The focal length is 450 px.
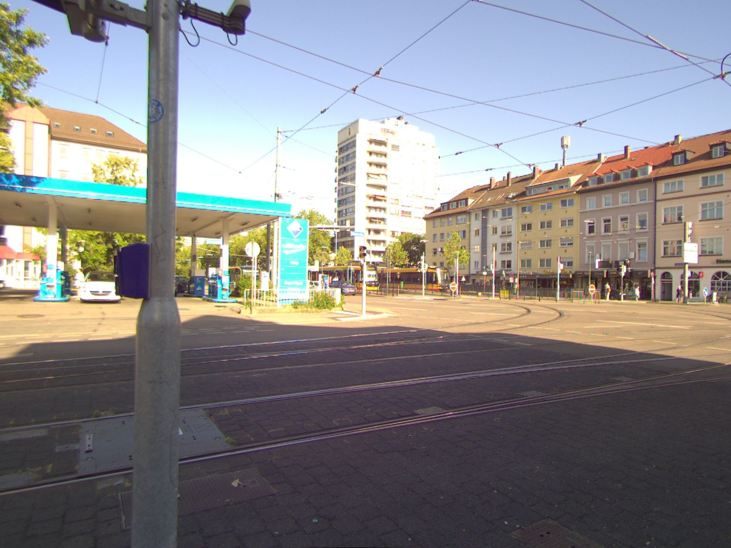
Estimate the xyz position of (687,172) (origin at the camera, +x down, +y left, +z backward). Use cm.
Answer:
(-1120, -3700, -5269)

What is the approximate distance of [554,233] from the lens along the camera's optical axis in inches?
2650

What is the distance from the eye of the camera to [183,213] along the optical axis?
25.3 metres

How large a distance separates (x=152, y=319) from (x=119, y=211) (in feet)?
43.5

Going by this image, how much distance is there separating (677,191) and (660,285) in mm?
11023

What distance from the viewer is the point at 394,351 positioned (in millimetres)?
8422

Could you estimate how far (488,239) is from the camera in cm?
7803

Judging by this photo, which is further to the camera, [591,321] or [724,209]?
[724,209]

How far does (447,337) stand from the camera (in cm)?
1053

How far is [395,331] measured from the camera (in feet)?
38.3

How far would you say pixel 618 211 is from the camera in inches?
2336

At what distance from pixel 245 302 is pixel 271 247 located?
14982mm

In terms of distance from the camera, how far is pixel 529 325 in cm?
1367

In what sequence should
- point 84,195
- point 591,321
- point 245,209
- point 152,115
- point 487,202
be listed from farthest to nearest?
point 487,202, point 245,209, point 84,195, point 591,321, point 152,115

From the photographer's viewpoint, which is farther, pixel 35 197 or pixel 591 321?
pixel 35 197

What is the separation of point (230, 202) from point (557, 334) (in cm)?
1678

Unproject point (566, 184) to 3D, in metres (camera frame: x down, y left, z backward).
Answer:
(-12.27, -28.72, -65.30)

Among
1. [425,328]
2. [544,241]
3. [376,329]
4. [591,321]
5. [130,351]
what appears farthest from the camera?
[544,241]

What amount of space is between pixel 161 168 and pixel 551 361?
7360 millimetres

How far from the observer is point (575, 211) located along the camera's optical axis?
211 feet

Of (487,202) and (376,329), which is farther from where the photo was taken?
(487,202)

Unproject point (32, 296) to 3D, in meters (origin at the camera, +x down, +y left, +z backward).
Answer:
(0.99, 15.40, -20.44)

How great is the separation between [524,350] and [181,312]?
12.5m
